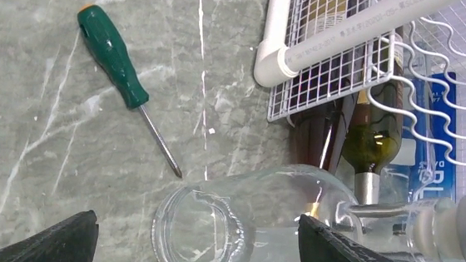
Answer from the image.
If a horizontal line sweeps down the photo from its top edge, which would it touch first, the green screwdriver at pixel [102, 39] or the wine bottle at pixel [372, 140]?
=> the green screwdriver
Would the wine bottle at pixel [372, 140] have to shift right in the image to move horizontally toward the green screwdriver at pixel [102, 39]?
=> no
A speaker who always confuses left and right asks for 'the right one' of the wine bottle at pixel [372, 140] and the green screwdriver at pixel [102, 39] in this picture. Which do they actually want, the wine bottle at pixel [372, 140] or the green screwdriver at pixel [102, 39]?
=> the green screwdriver
